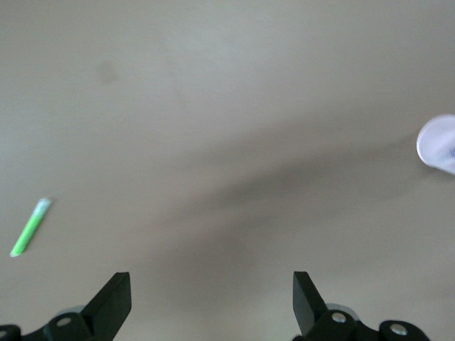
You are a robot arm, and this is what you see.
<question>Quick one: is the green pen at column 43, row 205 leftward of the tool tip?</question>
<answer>Yes.</answer>
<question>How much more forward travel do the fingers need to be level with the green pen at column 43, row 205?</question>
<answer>Around 31.4 cm.</answer>
